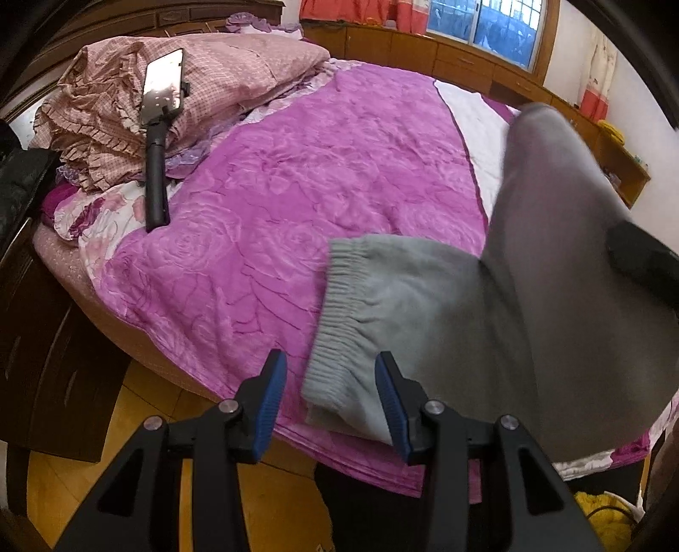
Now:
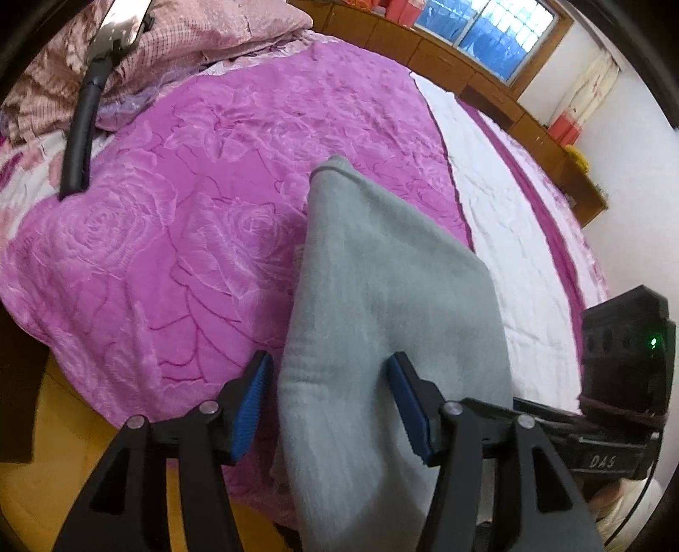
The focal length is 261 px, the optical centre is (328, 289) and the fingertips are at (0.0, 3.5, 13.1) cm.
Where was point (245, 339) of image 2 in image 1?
[290, 304]
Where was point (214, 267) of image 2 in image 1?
[269, 263]
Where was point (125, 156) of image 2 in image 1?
[197, 197]
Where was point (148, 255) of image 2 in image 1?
[224, 260]
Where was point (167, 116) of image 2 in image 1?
[222, 164]
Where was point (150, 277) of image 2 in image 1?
[226, 272]
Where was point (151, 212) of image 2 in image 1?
[223, 233]
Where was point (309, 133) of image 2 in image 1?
[338, 161]
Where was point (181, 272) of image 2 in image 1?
[247, 268]
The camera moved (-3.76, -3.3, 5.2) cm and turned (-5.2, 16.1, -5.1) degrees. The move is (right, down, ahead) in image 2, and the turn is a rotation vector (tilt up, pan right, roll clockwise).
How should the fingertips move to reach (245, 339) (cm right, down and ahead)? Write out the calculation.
Same point in image 1: (290, 304)
Lens distortion: small
Without the rotation = (290, 304) rotated by (5.2, -16.1, 5.1) degrees = (210, 273)
Parallax in y = 273 - 339 = -66 px
Pixels from centre = 273 - 289 = -16 px
Depth = (focal length * move down - pixels from centre * move ahead) / parallax = (261 * (-3.3) - (-16) * 5.2) / (-66) = (-861.3 - (-83.2)) / (-66) = -778.1 / (-66) = 11.8 cm
Right of the camera ~ -3.9 cm
Down from the camera ~ 2.3 cm
Offset = (right, down, depth) - fingertips = (-3.9, 2.3, 11.8) - (0.0, 3.5, 13.1) = (-3.9, -1.2, -1.3) cm
Between the fingers? maybe
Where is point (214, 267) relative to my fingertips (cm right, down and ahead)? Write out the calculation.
Same point in image 1: (269, 263)
Lens distortion: small
Without the rotation = (269, 263) rotated by (5.2, -16.1, 5.1) degrees = (187, 225)
Parallax in y = 225 - 267 = -42 px
Pixels from centre = 225 - 289 = -64 px
Depth = (focal length * move down - pixels from centre * move ahead) / parallax = (261 * (-3.3) - (-64) * 5.2) / (-42) = (-861.3 - (-332.8)) / (-42) = -528.5 / (-42) = 12.6 cm
Right of the camera ~ -5.9 cm
Down from the camera ~ -1.2 cm
Offset = (right, down, depth) - fingertips = (-5.9, -1.2, 12.6) - (0.0, 3.5, 13.1) = (-5.9, -4.7, -0.5) cm
Between the fingers? no
